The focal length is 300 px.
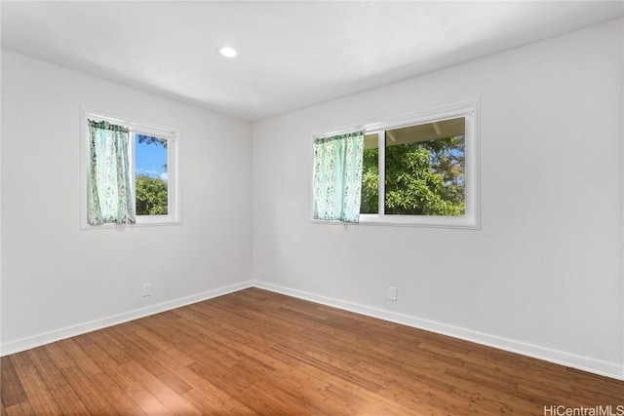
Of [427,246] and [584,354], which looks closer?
[584,354]

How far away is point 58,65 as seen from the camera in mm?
2688

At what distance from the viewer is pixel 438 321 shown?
285 cm

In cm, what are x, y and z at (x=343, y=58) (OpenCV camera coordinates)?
(27, -129, 262)

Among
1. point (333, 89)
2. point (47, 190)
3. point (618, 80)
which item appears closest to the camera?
point (618, 80)

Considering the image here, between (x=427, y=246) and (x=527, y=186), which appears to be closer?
(x=527, y=186)

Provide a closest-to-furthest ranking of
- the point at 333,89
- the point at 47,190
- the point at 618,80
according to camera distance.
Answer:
the point at 618,80, the point at 47,190, the point at 333,89

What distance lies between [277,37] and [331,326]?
8.57 ft

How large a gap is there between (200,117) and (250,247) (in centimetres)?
193

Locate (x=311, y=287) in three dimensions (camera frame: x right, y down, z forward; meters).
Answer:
(-0.01, 1.01, 3.83)

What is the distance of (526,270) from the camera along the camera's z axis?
7.91ft

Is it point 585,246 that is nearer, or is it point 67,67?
point 585,246

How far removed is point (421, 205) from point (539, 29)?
1635mm

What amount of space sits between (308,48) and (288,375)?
2.50 metres

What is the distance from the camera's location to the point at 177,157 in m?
3.62

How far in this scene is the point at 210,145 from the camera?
3.97 metres

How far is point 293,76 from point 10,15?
206 cm

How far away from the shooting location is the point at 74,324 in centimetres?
277

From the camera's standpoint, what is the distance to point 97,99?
293cm

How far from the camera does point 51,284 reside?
2.65m

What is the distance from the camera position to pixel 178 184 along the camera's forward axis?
3627 mm

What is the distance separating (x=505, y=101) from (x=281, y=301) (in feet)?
10.3

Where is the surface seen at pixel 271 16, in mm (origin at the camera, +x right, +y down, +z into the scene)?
(-273, -1295, 2039)
